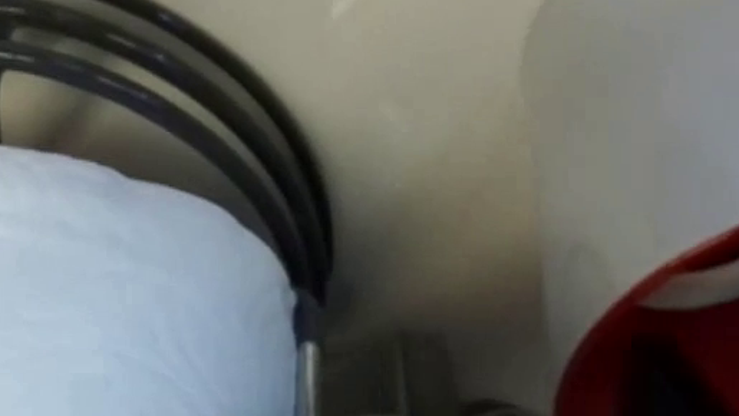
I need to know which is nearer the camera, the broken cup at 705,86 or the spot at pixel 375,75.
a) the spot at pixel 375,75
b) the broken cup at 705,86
b
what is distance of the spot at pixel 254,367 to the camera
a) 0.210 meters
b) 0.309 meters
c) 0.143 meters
a
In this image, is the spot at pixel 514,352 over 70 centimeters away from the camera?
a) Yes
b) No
b
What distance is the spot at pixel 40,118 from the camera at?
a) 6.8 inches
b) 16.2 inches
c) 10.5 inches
c
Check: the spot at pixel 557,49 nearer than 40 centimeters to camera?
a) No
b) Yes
b
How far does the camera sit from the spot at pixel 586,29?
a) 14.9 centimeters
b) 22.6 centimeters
b
